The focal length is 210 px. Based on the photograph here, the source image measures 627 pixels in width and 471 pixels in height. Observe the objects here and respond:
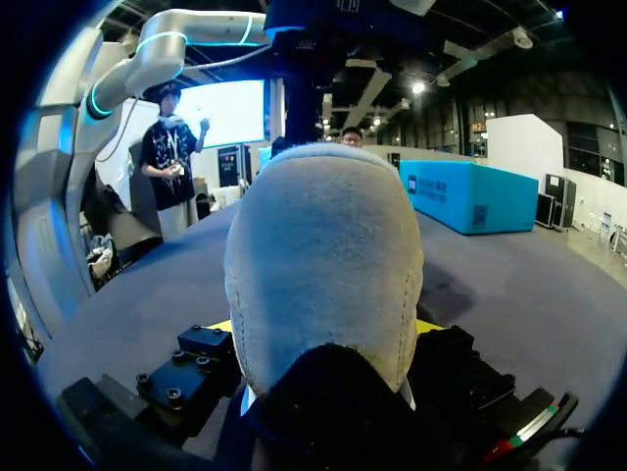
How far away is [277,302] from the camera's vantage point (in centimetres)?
5.7

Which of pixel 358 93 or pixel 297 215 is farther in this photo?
pixel 358 93

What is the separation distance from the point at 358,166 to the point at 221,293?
0.20 m

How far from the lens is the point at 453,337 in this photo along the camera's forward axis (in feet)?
0.23

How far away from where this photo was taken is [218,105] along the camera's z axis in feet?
4.59

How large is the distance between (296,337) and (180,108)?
2.24m

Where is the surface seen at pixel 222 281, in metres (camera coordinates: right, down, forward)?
(-0.126, 0.048, 0.223)

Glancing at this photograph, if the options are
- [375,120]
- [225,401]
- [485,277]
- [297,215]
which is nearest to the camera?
[297,215]

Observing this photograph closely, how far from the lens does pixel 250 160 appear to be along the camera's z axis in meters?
4.07

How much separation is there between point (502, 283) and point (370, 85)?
6531 millimetres

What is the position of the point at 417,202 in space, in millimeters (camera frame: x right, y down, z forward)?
(253, -107, 529)

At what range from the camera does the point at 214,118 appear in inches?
56.27

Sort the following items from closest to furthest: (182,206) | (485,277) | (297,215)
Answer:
(297,215) < (485,277) < (182,206)

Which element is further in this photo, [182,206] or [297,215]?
[182,206]

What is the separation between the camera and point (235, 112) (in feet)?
4.86

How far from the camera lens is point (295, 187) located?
61 mm

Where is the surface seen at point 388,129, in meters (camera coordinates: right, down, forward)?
(2.068, -3.780, 6.006)

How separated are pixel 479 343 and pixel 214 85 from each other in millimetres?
2260

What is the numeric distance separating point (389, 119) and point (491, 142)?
3503 mm

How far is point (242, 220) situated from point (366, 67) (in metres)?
6.16

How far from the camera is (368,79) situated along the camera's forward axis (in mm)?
4504

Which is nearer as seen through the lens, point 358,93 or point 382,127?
point 358,93

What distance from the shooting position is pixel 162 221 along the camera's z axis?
3.447 feet
